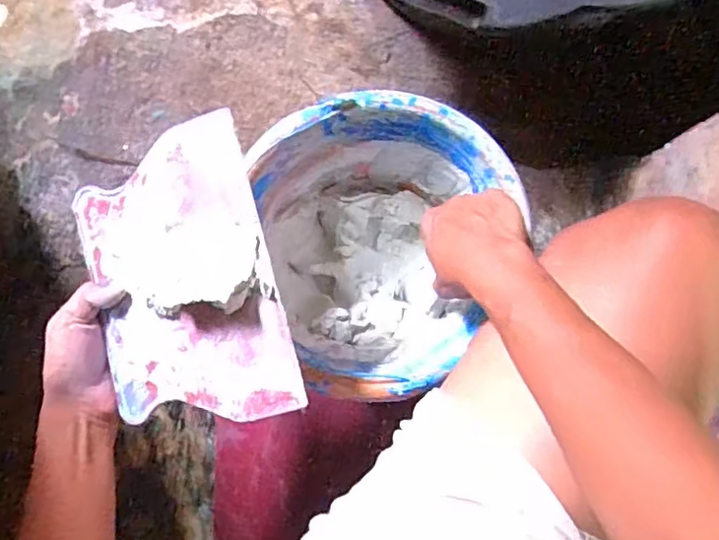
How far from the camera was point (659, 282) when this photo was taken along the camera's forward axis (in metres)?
0.38

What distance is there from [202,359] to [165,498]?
11.74 inches

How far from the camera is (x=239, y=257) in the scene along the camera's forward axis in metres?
0.41

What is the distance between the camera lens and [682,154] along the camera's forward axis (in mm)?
474

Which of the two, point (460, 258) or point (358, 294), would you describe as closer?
point (460, 258)

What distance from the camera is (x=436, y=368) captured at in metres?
0.48

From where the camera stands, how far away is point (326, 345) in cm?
56.7

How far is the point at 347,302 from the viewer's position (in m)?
0.61

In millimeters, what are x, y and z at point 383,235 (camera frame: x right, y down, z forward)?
(26, -37, 641)

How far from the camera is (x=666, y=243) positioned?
37.5 cm

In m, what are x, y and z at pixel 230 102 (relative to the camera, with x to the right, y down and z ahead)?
(-0.145, -0.188, 0.687)

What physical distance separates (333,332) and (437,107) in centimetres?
22.7

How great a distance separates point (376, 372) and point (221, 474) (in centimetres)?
26.1

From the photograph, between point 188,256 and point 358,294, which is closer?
point 188,256

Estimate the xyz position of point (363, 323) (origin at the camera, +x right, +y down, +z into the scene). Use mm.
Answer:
(4, 52, 585)

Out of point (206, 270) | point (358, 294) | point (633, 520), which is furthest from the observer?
point (358, 294)

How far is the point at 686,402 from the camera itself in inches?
14.56

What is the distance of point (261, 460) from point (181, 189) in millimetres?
343

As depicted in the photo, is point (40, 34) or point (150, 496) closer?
point (150, 496)

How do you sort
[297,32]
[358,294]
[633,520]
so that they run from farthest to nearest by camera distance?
[297,32], [358,294], [633,520]

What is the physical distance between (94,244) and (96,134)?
0.28 m

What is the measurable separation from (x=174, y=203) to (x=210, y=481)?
350 millimetres

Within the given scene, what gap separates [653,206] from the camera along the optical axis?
1.254 ft
